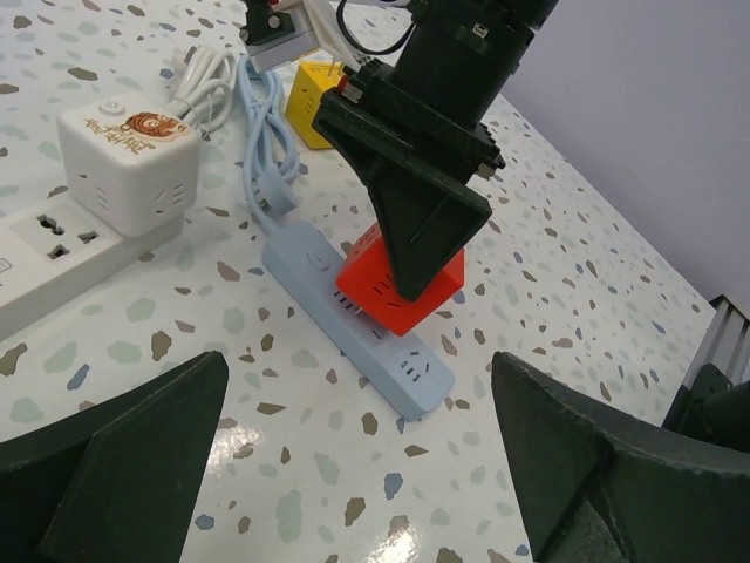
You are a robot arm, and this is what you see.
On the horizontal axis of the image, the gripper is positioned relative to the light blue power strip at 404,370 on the left.
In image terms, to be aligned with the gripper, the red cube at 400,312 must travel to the left.
